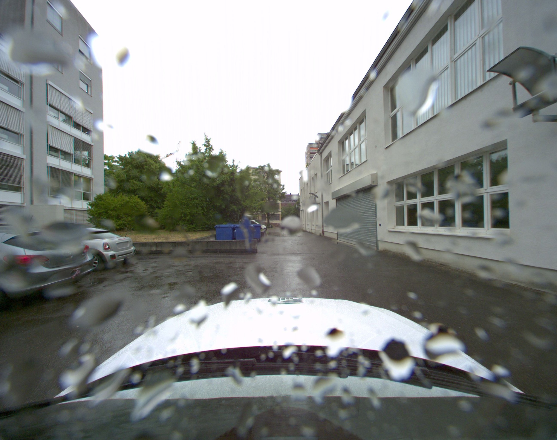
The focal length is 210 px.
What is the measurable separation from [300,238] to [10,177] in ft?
65.2

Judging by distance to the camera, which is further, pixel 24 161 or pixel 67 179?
pixel 67 179

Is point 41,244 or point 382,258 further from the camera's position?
point 382,258

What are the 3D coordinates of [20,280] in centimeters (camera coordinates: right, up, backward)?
(-470, -109, -373)

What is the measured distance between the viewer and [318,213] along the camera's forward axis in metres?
22.5

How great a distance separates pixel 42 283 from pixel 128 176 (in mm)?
30998

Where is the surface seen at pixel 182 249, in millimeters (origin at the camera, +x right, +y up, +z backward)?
(-4401, -1348, -9172)

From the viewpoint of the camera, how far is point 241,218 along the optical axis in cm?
2132

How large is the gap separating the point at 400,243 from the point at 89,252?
9.92 m

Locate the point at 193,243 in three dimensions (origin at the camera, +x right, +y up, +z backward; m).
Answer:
(-3.94, -1.11, -9.24)

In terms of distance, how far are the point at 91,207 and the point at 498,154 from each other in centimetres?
2765

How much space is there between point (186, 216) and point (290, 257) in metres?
12.2

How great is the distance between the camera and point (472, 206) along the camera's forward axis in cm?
983

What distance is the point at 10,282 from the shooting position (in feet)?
12.1

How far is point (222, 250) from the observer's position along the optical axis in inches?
366

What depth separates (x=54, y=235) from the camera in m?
4.18

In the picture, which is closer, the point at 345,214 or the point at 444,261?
the point at 444,261

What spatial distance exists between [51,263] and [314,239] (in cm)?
1534

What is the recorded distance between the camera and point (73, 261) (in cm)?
458

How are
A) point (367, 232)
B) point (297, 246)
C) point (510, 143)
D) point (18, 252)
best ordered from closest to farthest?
1. point (18, 252)
2. point (510, 143)
3. point (367, 232)
4. point (297, 246)

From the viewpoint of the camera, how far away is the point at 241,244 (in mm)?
9344

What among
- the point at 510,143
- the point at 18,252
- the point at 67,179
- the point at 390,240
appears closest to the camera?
the point at 18,252

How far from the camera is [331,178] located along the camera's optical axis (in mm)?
19057
